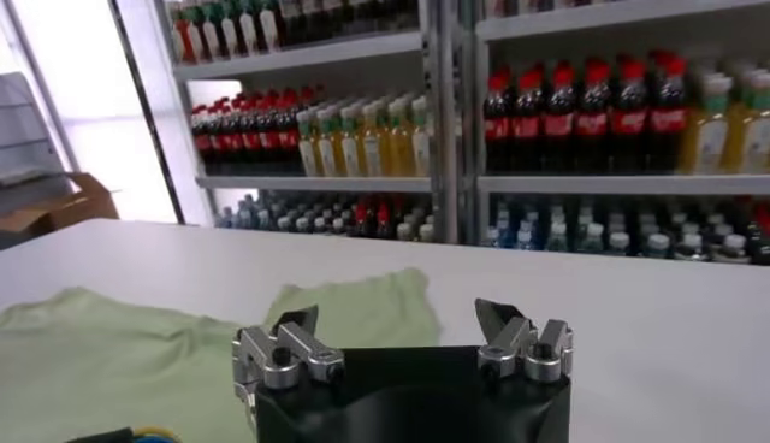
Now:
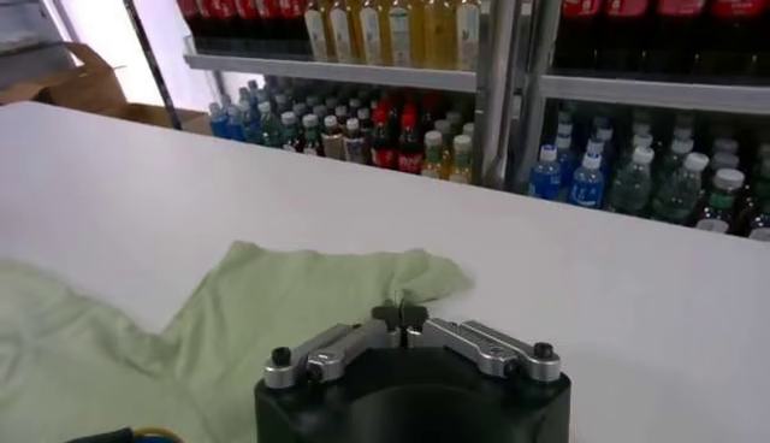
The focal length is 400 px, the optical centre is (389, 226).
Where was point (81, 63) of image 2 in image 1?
[79, 189]
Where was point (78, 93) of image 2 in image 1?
[77, 215]
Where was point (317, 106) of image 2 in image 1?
[306, 211]
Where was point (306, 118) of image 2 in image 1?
[298, 221]
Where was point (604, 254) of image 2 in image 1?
[503, 266]
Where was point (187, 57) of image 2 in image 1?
[197, 179]
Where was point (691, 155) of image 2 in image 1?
[591, 225]
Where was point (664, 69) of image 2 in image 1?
[559, 168]
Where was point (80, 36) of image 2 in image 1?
[81, 167]
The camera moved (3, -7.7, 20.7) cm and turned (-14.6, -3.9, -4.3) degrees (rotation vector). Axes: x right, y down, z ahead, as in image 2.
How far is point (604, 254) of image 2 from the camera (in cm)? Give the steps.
In image 1: (503, 266)
Lens distortion: small
Corrected for the turn = (503, 266) rotated by (14.6, 3.9, 4.3) degrees = (534, 173)
Shift in y = 173 - 254 = -81 px
Pixels from centre = 173 - 226 = -53 px
Depth = (focal length × move down - pixels from centre × move ahead) / shift = (400 × (-7.7) - (-53) × 20.7) / (-81) = (-3080 - (-1097.1)) / (-81) = -1982.9 / (-81) = 24.5 cm
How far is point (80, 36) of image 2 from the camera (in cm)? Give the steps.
In image 1: (81, 167)
Lens distortion: small
Corrected for the turn = (81, 167) rotated by (14.6, 3.9, 4.3) degrees = (109, 39)
Shift in x = 109 - 80 = 29 px
Pixels from centre = 109 - 389 = -280 px
Depth = (focal length × move right - pixels from centre × move ahead) / shift = (400 × 3 - (-280) × 20.7) / 29 = (1200 - (-5796)) / 29 = 6996 / 29 = 241.2 cm
